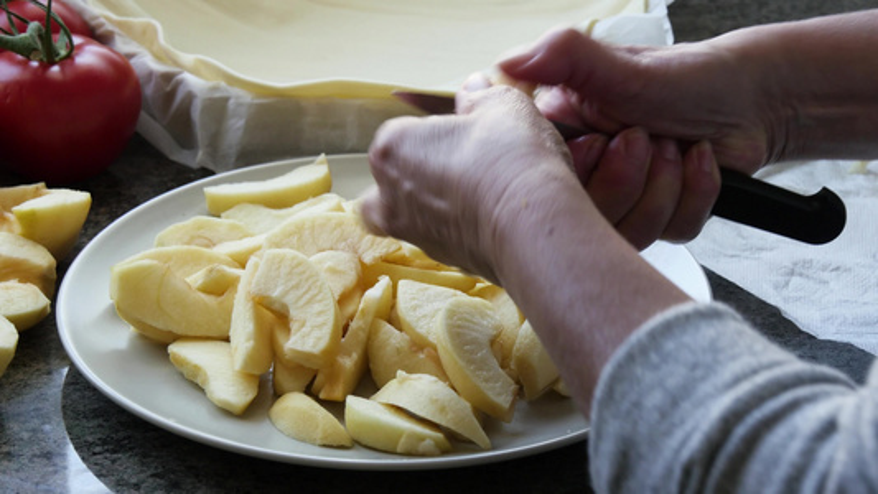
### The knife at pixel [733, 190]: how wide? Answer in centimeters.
2.0 cm

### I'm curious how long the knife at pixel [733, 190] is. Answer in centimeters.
19.7 cm

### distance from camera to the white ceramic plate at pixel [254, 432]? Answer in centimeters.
63.7 cm

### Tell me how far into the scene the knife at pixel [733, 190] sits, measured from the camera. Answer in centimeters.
65.3 cm

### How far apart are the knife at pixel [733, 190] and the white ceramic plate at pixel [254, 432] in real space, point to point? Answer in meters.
0.227 m

